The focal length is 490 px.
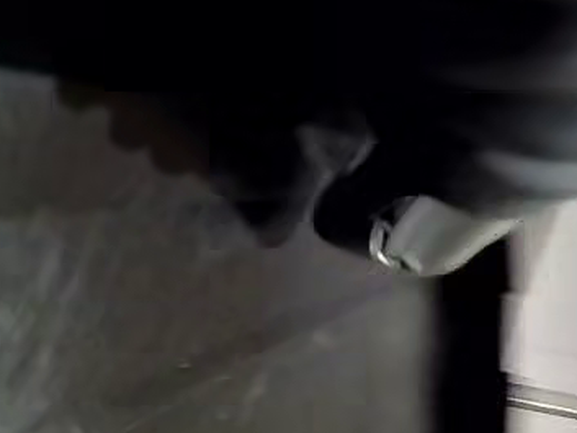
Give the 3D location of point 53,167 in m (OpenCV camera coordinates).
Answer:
(-0.036, -0.008, 0.072)

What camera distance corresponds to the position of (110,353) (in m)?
0.08

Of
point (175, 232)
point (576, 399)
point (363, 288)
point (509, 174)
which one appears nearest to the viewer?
point (509, 174)

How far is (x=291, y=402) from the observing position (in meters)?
0.12

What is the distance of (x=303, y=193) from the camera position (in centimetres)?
11.1

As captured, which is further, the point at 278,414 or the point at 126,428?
the point at 278,414

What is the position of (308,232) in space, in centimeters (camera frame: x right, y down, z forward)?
(0.4, 0.4, 11.6)

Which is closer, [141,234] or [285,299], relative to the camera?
[141,234]

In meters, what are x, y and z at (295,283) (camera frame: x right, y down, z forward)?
(0.001, 0.016, 0.116)

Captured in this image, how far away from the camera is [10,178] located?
0.221ft

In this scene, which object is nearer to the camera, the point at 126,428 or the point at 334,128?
the point at 126,428

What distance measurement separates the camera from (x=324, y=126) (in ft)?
0.35

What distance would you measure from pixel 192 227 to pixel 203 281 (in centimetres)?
1.1

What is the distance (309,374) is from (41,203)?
0.08m

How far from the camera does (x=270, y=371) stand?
0.11 m

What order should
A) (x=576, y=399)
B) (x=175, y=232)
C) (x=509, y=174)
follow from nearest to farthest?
1. (x=509, y=174)
2. (x=175, y=232)
3. (x=576, y=399)

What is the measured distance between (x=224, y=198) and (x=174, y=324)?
0.03 metres

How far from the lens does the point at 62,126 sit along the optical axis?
0.07 m

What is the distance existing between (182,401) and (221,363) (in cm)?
1.2

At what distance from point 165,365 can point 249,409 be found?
2.7 cm

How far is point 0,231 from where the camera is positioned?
67 millimetres

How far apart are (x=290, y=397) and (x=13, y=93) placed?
8.8cm

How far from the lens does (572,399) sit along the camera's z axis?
0.68m
